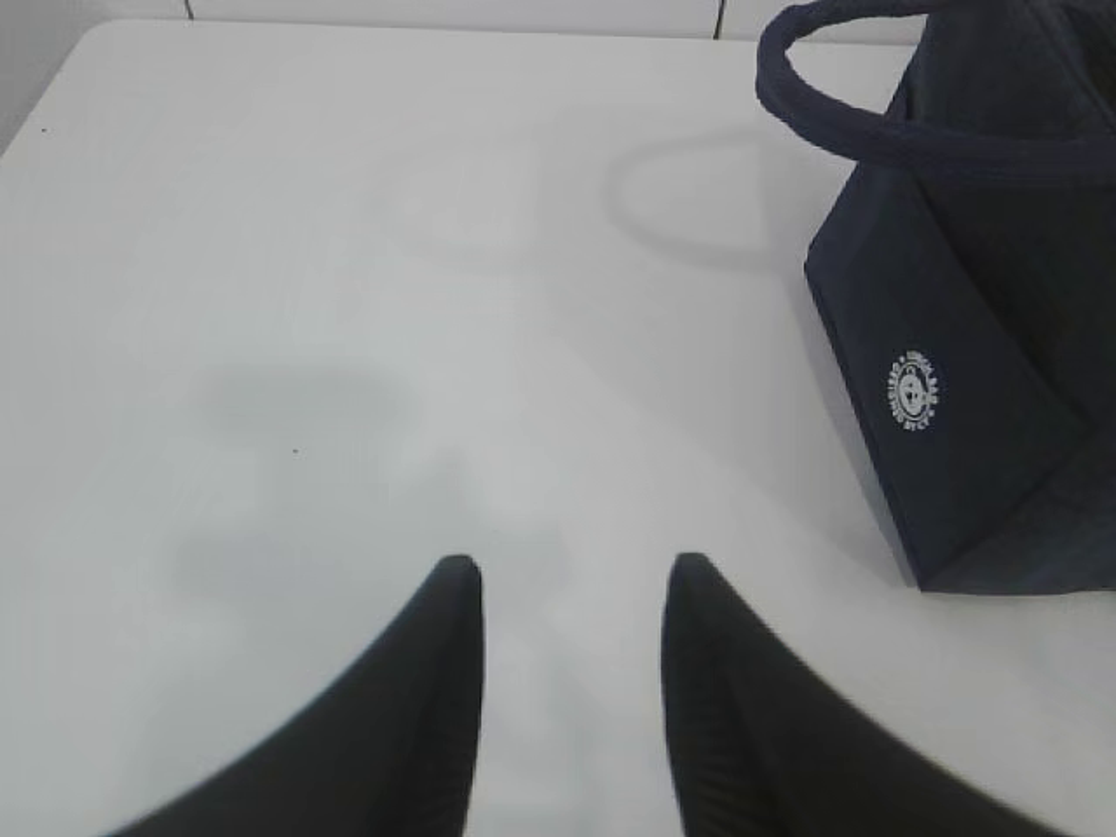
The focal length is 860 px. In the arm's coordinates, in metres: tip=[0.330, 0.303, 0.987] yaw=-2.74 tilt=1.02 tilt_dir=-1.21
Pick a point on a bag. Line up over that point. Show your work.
Bag: pixel (977, 347)
Spot straight below the gripper: (529, 833)
Gap right in the image ≈ 0.120 m
Gap up in the image ≈ 0.110 m
Image right, in the arm's axes = (cos(yaw), sin(yaw)) = (cos(-2.74), sin(-2.74)) = (-0.920, -0.391)
Image up, in the arm's axes = (-sin(yaw), cos(yaw)) = (0.391, -0.920)
Move = gap right · image right + gap up · image up = 0.120 · (-0.920, -0.391) + 0.110 · (0.391, -0.920) = (-0.067, -0.148) m
New position = tip + move = (0.330, 0.303) + (-0.067, -0.148) = (0.263, 0.155) m
Length of the move = √((-0.067)² + (-0.148)²) = 0.162 m
Lined up before moving (within 0.02 m)? 0.162 ≥ 0.02, so no
